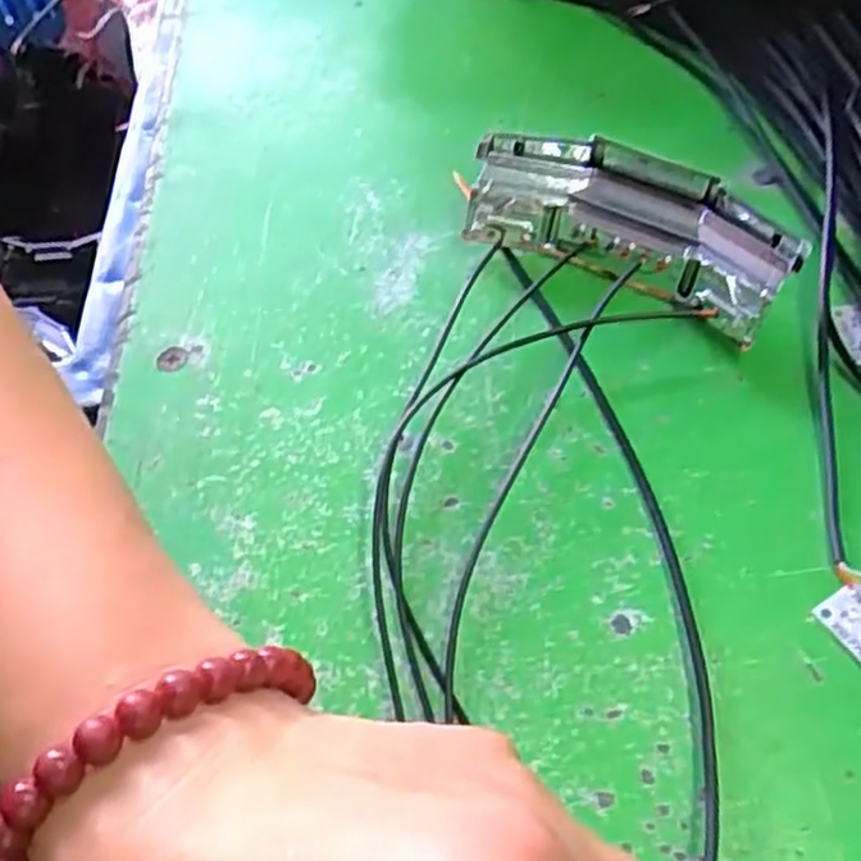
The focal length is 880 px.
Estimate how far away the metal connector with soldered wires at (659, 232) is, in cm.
26.7
